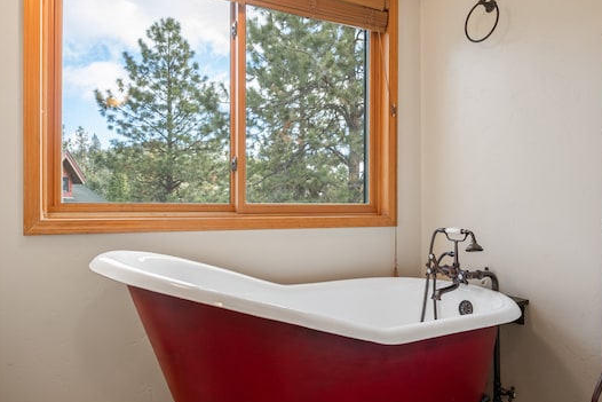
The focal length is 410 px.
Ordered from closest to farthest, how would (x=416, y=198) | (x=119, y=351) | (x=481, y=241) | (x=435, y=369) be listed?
(x=435, y=369) < (x=119, y=351) < (x=481, y=241) < (x=416, y=198)

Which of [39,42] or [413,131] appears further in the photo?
[413,131]

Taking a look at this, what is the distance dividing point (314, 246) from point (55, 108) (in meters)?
1.27

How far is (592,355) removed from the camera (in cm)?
150

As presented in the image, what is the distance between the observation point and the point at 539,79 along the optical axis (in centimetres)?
169

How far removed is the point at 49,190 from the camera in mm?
1622

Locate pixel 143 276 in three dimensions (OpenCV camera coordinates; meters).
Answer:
(-0.41, 0.19, 1.05)

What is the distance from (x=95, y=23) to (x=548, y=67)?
1.87m

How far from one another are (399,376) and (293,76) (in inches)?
59.3

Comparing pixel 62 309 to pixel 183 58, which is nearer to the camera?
pixel 62 309

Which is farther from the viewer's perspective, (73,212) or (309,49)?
(309,49)

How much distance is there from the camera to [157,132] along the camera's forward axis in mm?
1844

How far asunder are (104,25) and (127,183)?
0.68m

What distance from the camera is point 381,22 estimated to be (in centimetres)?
224

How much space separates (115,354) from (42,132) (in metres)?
0.90

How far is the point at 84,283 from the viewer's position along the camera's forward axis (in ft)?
5.18

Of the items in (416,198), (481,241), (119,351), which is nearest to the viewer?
(119,351)

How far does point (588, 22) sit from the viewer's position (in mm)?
1522

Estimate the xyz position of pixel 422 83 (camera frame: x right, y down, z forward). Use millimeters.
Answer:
(683, -660, 2306)

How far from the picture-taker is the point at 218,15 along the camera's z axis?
77.0 inches

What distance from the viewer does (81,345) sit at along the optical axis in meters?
1.57

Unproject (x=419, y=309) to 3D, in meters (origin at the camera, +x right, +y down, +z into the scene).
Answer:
(0.55, 0.50, 1.89)

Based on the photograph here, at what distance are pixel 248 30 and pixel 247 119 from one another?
44 cm
